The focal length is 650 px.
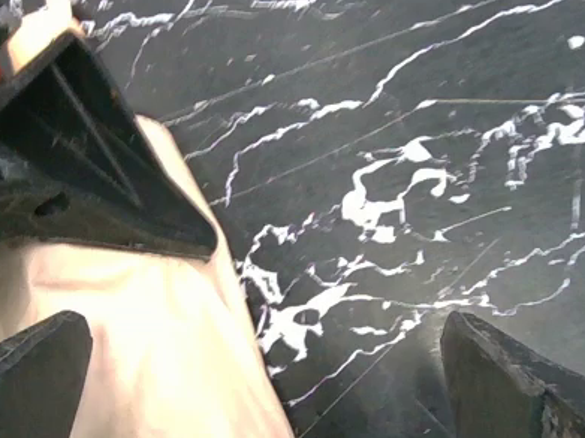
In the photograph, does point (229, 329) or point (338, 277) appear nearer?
point (229, 329)

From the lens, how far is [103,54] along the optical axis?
0.279 metres

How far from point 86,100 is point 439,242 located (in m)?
0.130

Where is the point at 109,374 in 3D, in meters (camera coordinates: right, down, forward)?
(-0.045, 0.038, 0.158)

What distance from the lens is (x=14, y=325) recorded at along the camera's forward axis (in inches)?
6.52

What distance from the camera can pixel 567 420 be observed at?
0.082m

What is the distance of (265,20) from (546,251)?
144mm

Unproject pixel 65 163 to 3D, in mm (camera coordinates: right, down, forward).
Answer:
(-61, -15, 175)

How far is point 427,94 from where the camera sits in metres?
0.251

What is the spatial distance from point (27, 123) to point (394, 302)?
13.4 cm

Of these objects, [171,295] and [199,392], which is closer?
[199,392]

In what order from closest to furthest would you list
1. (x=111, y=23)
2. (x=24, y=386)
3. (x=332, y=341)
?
(x=24, y=386)
(x=332, y=341)
(x=111, y=23)

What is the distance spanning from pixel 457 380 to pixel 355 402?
3.85 inches

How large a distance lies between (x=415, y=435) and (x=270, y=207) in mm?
99

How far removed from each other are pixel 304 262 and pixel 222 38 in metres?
0.101

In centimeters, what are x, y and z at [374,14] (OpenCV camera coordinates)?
(3.3, -8.2, 26.3)

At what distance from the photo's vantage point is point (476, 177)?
0.240 meters

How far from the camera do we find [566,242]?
0.750 feet

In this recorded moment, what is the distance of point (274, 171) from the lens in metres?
0.253

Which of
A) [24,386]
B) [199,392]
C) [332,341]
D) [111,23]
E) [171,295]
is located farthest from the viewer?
[111,23]

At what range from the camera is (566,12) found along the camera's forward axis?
0.250 metres

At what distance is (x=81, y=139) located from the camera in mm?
183

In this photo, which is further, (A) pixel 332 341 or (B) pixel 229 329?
(A) pixel 332 341
